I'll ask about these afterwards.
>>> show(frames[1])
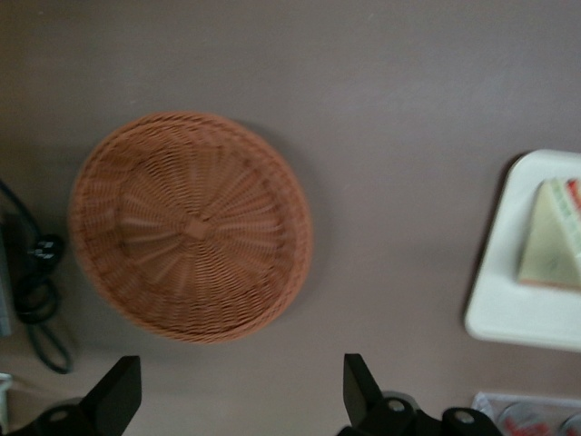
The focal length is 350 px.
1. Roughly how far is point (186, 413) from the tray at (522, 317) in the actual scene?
The estimated distance from the tray at (522, 317) to point (186, 413) is 19.6 inches.
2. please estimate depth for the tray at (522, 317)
The depth of the tray at (522, 317) is 18.4 inches.
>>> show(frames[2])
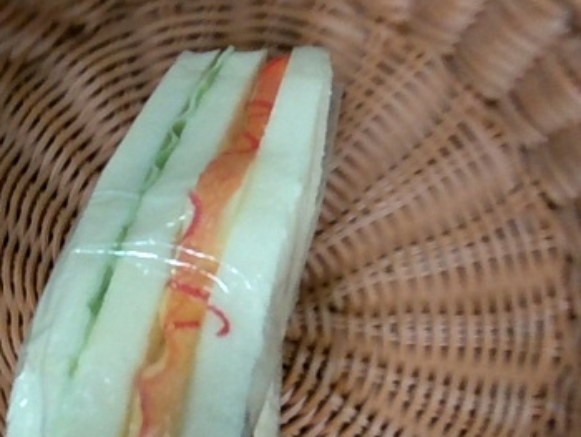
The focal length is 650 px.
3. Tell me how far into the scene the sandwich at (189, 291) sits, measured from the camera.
From the viewpoint of this photo, the sandwich at (189, 291) is 5.1 inches away.
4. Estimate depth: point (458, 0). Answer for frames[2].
Point (458, 0) sits 7.0 inches from the camera.
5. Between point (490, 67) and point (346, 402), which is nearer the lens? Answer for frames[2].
Weighing point (346, 402) against point (490, 67) for camera distance, the nearer is point (490, 67).
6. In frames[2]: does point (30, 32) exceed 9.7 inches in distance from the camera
nope
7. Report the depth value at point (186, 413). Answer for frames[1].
The camera is separated from point (186, 413) by 20.8 inches.
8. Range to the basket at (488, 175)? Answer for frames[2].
In camera coordinates, the basket at (488, 175) has a depth of 7.8 inches.
